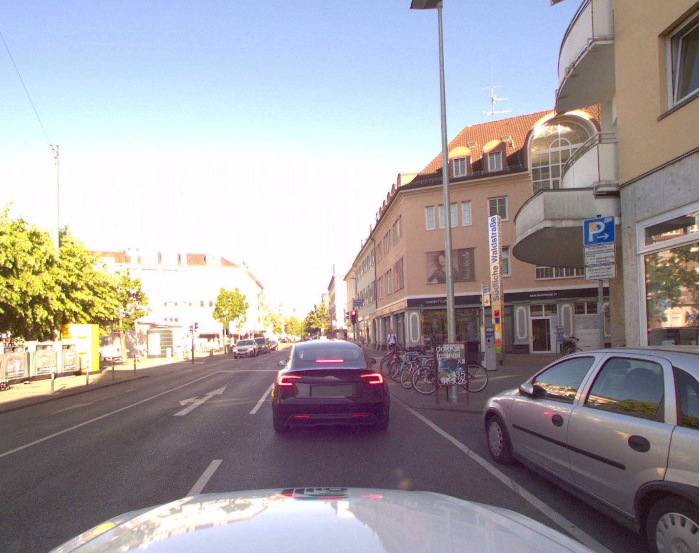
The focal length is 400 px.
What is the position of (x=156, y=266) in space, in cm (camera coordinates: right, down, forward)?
(-3786, -177, 7646)

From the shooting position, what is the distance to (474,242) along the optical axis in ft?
89.8

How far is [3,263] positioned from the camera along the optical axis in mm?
14030

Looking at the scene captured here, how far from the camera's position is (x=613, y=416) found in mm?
2948

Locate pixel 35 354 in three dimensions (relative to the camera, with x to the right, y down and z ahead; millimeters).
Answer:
(-12402, 2968, 14469)

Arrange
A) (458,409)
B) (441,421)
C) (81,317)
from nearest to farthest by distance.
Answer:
(441,421), (458,409), (81,317)

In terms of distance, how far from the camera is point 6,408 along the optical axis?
30.5ft

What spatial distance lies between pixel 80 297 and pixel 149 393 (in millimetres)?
9857

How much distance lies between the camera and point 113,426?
6.58m

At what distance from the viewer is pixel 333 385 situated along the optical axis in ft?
18.7

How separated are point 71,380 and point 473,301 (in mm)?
22602

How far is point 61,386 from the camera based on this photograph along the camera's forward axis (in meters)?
13.5

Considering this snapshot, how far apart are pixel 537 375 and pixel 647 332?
5.99 metres

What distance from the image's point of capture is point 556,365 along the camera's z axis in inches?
155

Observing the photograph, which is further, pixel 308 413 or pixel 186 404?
pixel 186 404

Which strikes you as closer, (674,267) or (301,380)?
(301,380)

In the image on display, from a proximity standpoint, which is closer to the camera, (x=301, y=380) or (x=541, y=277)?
(x=301, y=380)

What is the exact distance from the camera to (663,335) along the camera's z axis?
8706 millimetres

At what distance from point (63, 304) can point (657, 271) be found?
71.4ft

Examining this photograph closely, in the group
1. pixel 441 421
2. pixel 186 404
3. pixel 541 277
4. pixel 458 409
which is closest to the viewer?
pixel 441 421

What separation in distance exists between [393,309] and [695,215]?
23.3m

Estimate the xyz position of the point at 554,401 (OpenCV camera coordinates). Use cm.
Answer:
(181, 112, 371)

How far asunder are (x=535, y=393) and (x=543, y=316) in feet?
78.3
